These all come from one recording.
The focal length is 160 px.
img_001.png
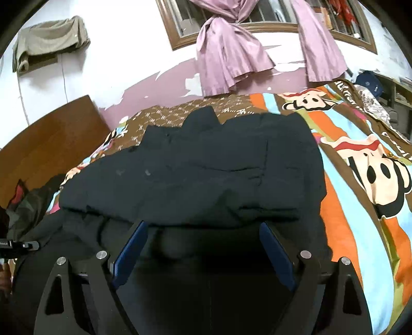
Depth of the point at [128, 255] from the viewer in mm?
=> 75 mm
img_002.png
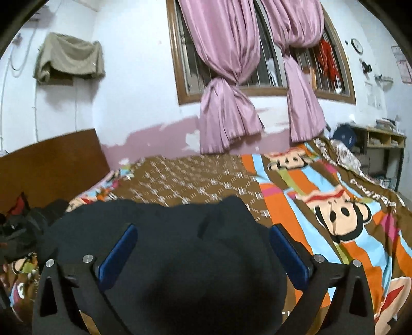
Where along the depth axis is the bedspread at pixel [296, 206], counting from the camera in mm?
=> 423 mm
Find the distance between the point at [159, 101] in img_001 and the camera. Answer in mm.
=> 1080 mm
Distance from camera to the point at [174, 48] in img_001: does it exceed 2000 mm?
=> no
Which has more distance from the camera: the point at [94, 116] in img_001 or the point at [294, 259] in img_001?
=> the point at [94, 116] in img_001
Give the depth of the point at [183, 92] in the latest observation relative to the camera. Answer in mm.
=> 1118 mm
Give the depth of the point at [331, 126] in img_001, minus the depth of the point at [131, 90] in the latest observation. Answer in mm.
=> -699 mm
